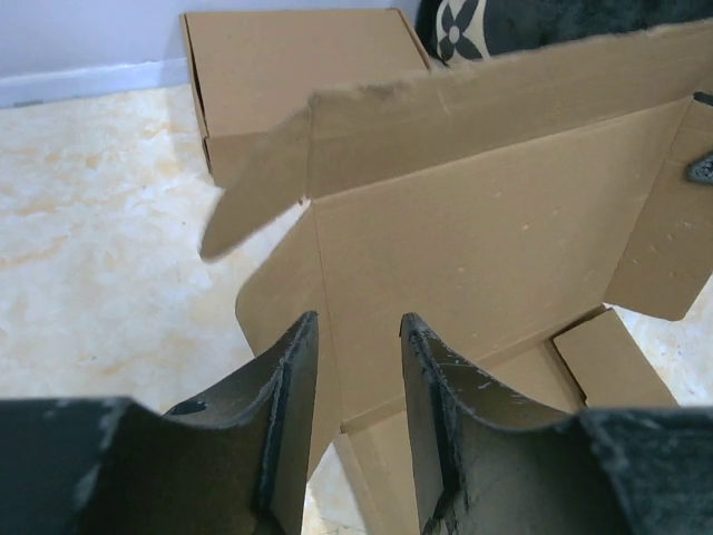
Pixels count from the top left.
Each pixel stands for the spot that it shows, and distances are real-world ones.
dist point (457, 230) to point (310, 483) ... 23.4 cm.
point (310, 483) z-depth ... 33.9 cm.
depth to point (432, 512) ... 8.6 cm.
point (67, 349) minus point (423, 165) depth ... 16.3 cm.
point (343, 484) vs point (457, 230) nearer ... Point (457, 230).
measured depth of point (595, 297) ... 37.1 cm.
